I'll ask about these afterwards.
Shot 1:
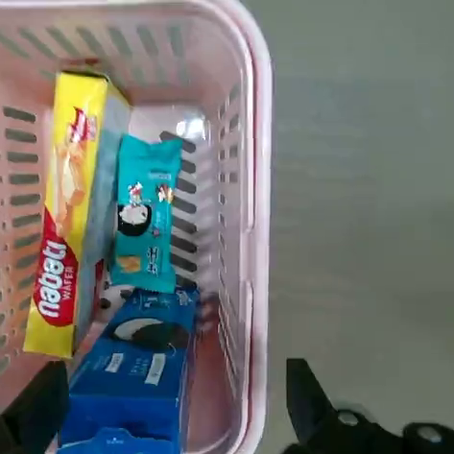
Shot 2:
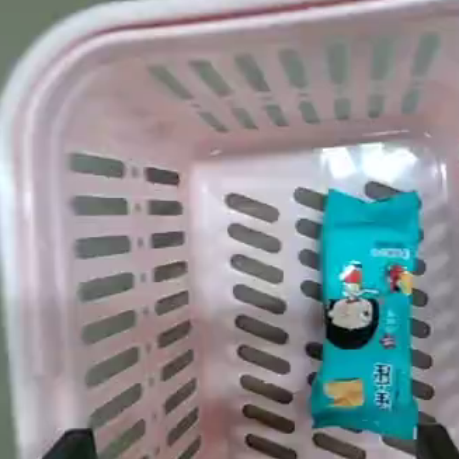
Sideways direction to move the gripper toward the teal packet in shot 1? left
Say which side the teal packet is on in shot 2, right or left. right
